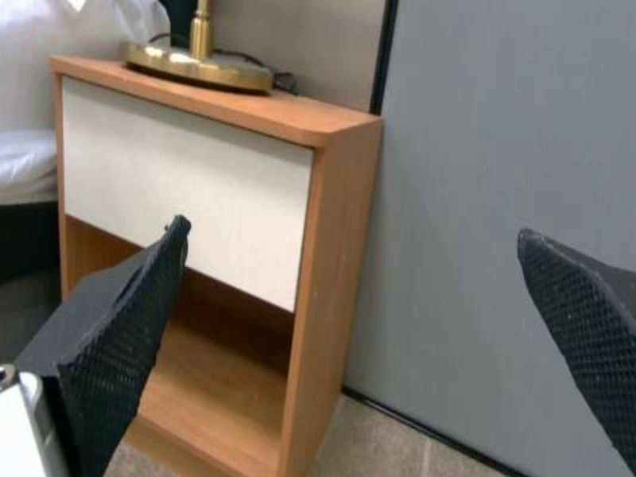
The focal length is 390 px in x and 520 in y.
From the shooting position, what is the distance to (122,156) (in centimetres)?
47.9

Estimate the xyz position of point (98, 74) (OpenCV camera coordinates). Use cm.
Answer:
(-25.4, -14.3, 45.1)

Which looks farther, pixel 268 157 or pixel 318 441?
pixel 318 441

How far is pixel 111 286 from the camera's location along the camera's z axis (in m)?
0.093

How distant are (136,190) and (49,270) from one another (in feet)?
1.007

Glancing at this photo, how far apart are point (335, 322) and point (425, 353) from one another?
7.87 inches

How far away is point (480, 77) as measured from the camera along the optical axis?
22.89 inches

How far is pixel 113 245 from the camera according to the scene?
0.654 metres

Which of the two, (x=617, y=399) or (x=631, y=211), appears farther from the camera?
(x=631, y=211)

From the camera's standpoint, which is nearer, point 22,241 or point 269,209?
point 269,209

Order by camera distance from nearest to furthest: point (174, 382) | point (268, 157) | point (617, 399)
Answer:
point (617, 399), point (268, 157), point (174, 382)

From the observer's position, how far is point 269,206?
419 millimetres

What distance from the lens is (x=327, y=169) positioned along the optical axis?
0.400m

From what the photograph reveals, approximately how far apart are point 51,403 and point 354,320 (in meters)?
0.674

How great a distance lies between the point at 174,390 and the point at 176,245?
56.6cm

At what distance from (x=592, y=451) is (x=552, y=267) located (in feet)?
2.239

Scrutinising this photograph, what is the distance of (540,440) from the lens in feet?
2.087

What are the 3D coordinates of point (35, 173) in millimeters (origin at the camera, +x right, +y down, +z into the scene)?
(-377, -65, 518)

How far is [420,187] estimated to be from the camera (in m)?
0.641

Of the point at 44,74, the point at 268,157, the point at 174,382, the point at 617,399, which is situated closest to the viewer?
the point at 617,399

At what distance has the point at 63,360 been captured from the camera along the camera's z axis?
73 mm

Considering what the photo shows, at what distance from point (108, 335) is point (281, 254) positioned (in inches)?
13.48

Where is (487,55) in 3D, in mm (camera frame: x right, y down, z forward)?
(252, -205, 572)
